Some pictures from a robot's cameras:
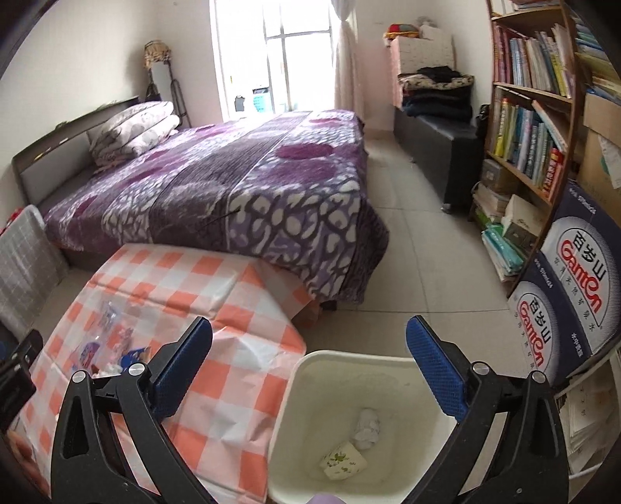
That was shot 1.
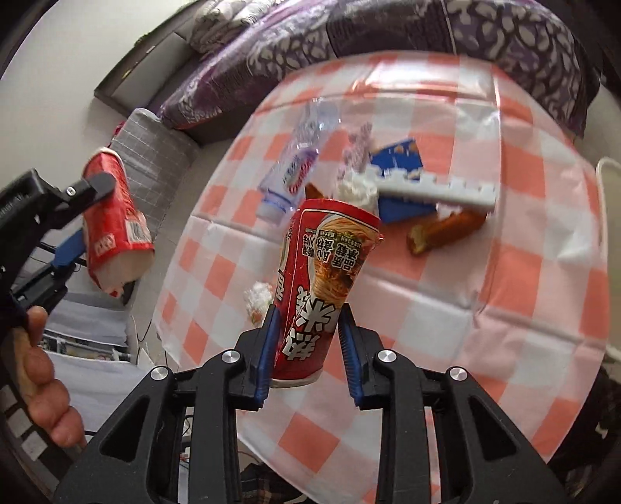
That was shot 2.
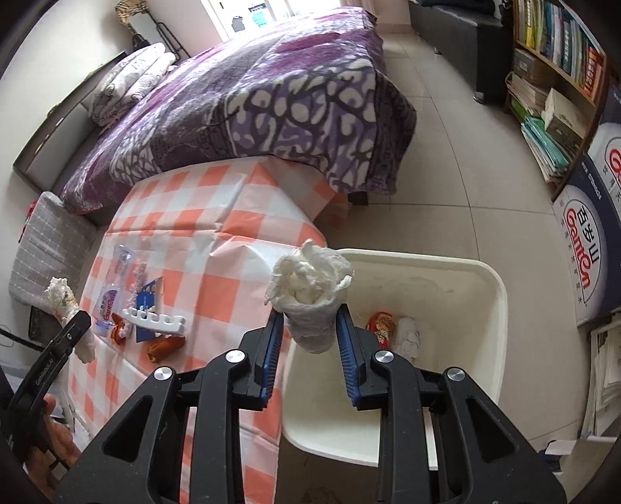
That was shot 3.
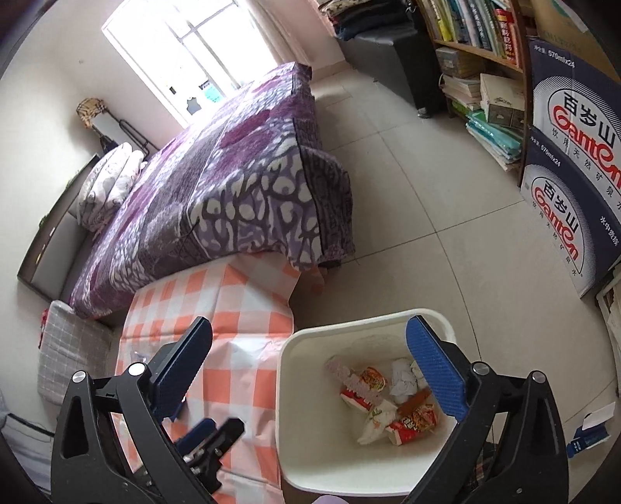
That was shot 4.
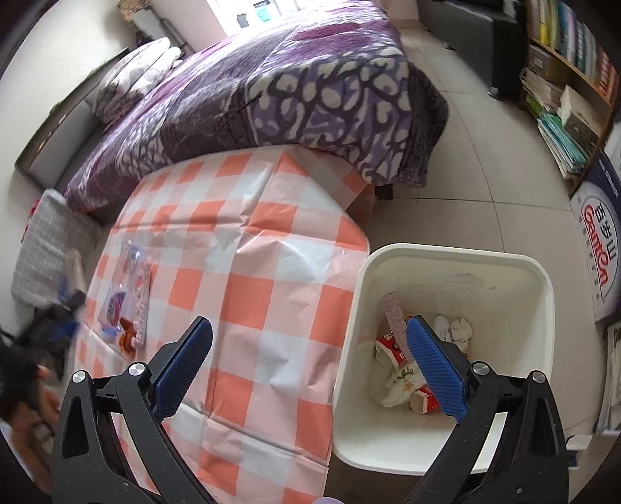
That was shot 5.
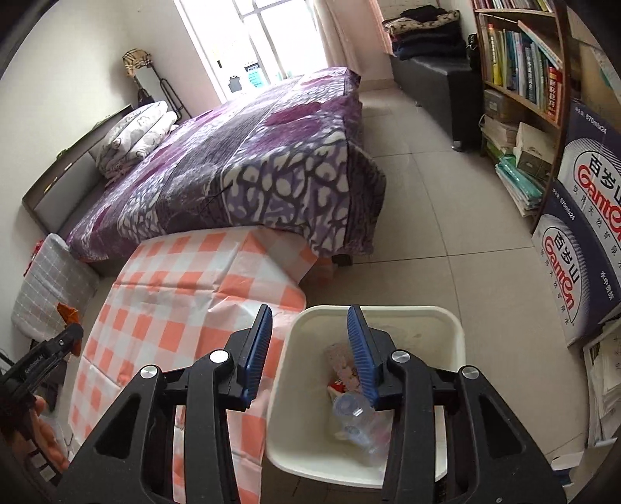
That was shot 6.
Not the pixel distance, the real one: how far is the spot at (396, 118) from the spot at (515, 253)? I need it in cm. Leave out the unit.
116.7
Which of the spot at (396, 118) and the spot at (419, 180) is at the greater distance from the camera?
spot at (396, 118)
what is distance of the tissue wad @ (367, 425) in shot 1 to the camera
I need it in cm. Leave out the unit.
38.7
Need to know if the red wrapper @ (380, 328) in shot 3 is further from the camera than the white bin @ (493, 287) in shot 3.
yes
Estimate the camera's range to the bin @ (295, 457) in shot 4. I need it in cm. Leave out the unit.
23.1
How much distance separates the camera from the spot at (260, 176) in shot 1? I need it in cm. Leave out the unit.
57.5
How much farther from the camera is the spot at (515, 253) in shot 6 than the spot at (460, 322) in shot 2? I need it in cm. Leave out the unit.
35.1
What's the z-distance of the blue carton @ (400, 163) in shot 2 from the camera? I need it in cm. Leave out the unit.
21.9
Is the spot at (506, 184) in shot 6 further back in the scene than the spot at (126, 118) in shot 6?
no
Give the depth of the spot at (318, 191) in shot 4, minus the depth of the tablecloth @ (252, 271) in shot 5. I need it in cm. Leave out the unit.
18.5
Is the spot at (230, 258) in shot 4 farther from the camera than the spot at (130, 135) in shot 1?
no
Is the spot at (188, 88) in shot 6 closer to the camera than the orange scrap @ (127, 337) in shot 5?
no
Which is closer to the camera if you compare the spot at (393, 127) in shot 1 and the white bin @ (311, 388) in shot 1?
white bin @ (311, 388) in shot 1
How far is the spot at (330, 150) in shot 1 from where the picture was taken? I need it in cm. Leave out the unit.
68.2
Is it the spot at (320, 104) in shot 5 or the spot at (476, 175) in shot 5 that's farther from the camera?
spot at (476, 175) in shot 5
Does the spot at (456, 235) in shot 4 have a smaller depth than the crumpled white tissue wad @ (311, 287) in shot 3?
no
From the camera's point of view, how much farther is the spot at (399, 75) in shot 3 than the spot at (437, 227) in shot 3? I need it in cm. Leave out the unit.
38.2
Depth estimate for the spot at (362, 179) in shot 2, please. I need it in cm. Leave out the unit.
21.4
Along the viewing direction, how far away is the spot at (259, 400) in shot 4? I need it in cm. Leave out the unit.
26.9
